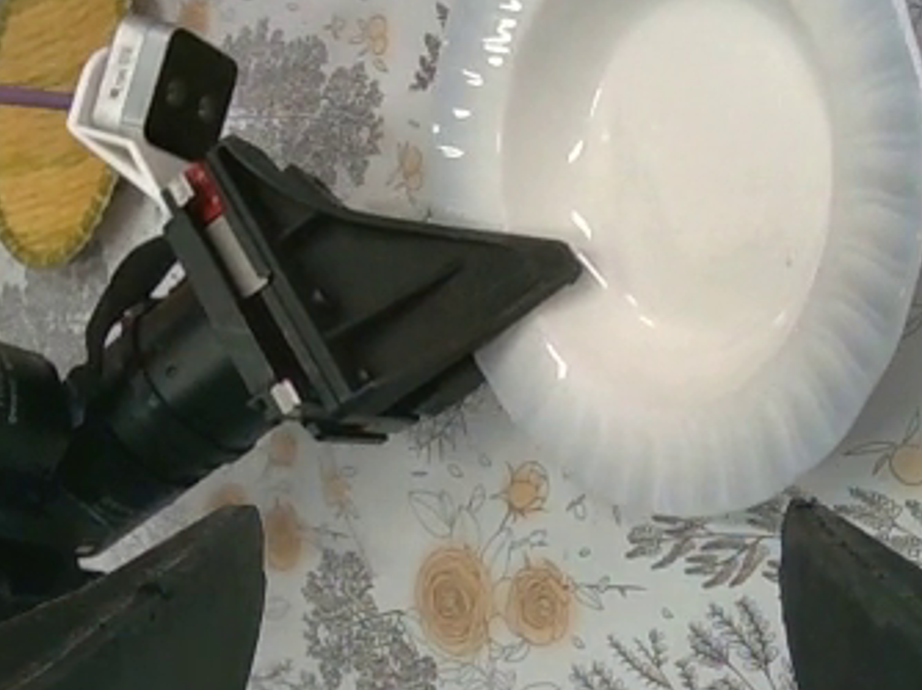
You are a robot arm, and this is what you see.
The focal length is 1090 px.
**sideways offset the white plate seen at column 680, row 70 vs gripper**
1.7 inches right.

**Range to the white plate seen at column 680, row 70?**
12.0 inches.

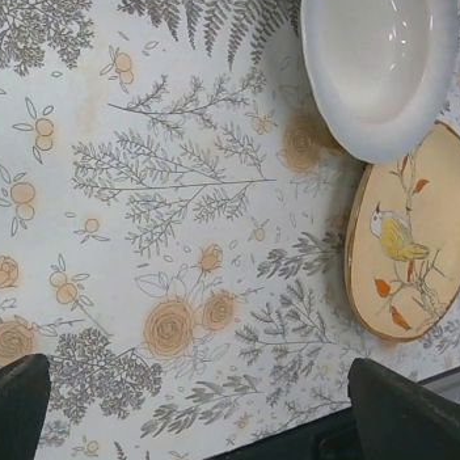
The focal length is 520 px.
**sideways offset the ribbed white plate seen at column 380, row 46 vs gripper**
5.4 inches right.

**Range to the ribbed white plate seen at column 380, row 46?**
15.7 inches.

